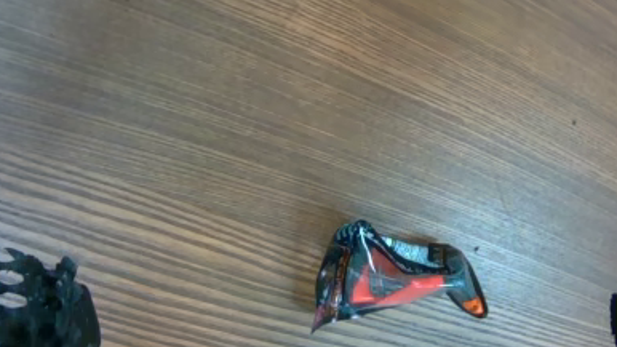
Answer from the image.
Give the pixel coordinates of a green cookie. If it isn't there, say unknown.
unknown
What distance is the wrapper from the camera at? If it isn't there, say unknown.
About 13.7 inches.
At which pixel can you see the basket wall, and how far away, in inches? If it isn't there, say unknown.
unknown
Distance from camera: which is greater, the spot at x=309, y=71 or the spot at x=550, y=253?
The spot at x=550, y=253.
